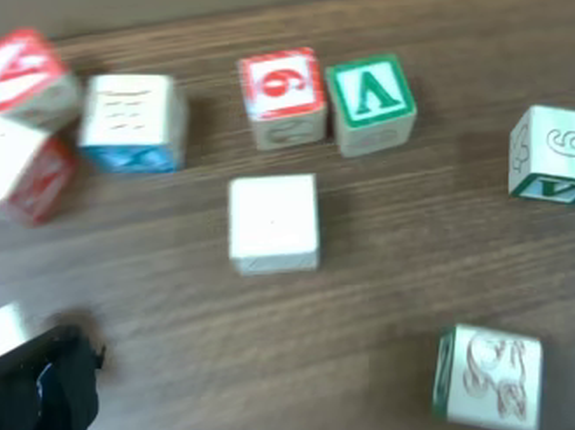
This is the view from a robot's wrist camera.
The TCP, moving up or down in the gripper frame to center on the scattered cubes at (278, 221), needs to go 4.4 centimetres down.
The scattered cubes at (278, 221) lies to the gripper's left.
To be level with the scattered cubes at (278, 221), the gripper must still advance 10.8 centimetres.
